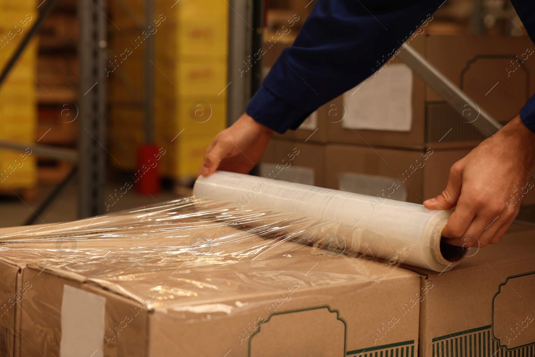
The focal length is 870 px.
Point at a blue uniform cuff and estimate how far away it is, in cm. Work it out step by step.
Pixel: (273, 111)
Edges: (250, 100), (299, 123)
Size in the image = √((299 - 250)² + (123 - 100)²) = 54 px
Physical size ≈ 10.7 cm
Distance = focal length × physical size / size in the image = 870 × 10.7 / 54 = 172.4 cm
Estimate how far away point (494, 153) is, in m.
1.281
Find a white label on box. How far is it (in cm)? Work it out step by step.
Pixel: (381, 101)
Edges: (344, 127), (412, 79)
Size in the image = √((412 - 344)² + (127 - 79)²) = 83 px
Physical size ≈ 19.0 cm
Distance = focal length × physical size / size in the image = 870 × 19.0 / 83 = 199.2 cm
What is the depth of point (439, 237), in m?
1.287
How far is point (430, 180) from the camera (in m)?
1.876
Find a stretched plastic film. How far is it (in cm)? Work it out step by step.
Pixel: (345, 218)
Edges: (199, 177), (460, 250)
Size in the image = √((460 - 199)² + (250 - 177)²) = 271 px
Physical size ≈ 42.9 cm
Distance = focal length × physical size / size in the image = 870 × 42.9 / 271 = 137.7 cm
